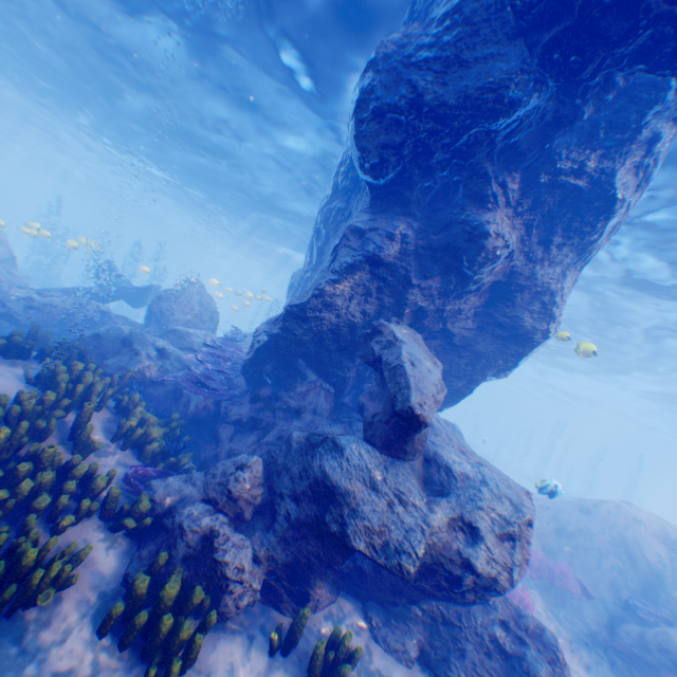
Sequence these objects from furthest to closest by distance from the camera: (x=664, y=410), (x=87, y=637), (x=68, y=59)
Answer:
(x=664, y=410) > (x=68, y=59) > (x=87, y=637)

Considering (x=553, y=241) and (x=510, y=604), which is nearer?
(x=510, y=604)

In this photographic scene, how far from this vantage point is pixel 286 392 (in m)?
8.05

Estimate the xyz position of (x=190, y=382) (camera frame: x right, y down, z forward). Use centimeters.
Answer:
(-386, 115, 886)

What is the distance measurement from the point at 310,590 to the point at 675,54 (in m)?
9.38

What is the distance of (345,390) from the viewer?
8.79 metres

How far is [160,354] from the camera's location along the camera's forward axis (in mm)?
9992

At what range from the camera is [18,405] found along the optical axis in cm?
502

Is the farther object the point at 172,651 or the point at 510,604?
the point at 510,604

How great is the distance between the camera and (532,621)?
5949 mm

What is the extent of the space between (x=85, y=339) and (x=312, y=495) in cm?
835

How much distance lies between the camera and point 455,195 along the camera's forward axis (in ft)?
24.2

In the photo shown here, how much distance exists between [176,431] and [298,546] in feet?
12.2

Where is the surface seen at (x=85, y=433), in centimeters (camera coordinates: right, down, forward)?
(-404, 151, 540)

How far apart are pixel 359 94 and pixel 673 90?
5731mm

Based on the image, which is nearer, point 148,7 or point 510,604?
point 510,604

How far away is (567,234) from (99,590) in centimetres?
1048

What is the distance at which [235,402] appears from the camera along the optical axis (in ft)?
28.6

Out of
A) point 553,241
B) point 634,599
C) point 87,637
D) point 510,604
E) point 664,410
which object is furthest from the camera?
point 664,410

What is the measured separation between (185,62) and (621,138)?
1510 cm

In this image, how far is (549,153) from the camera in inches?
267

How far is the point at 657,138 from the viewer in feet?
22.8

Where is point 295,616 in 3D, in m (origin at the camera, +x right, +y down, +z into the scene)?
(-0.62, 4.05, 4.94)
